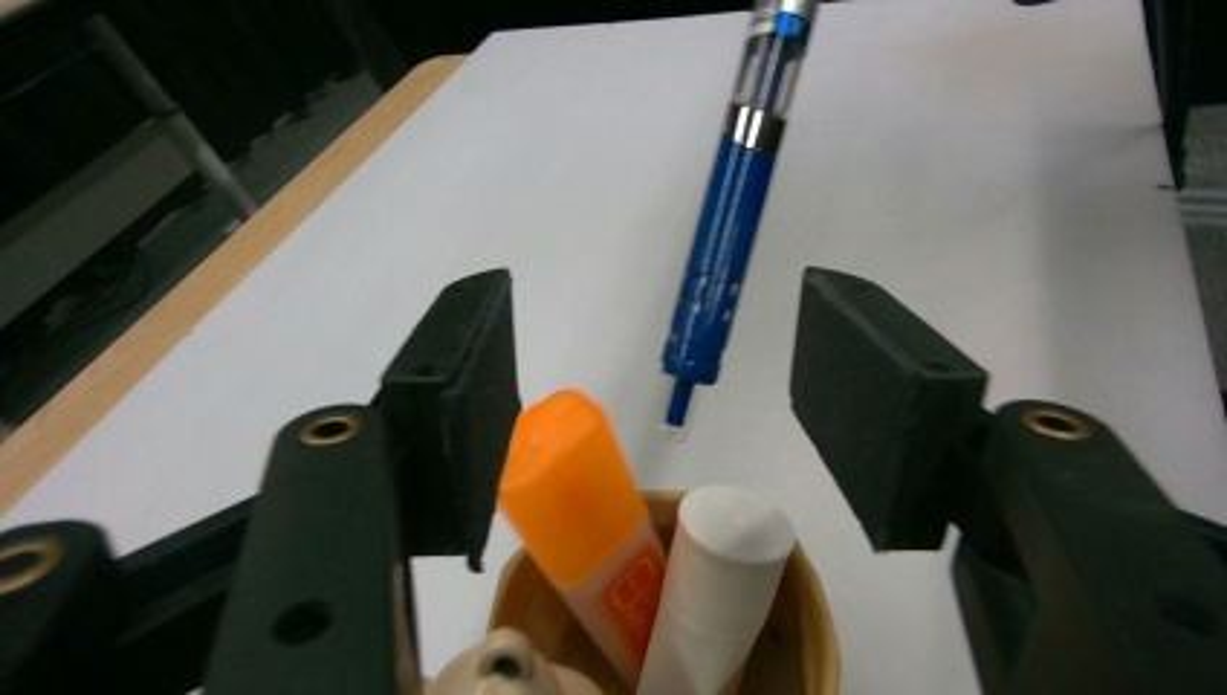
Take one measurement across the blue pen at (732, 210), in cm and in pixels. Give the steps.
Real size ≈ 1.0 cm
Opposite edges: (705, 203), (760, 218)
Apparent size = sqrt((760 - 705)^2 + (218 - 203)^2) = 57 px
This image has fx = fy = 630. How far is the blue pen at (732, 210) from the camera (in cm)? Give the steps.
Depth = focal length * real size / apparent size = 630 * 1.0 / 57 = 11.1 cm
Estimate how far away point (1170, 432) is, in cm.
21.0
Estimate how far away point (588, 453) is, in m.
0.12
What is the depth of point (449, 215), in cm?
40.8
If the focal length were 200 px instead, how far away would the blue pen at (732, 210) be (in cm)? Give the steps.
Depth = focal length * real size / apparent size = 200 * 1.0 / 57 = 3.5 cm
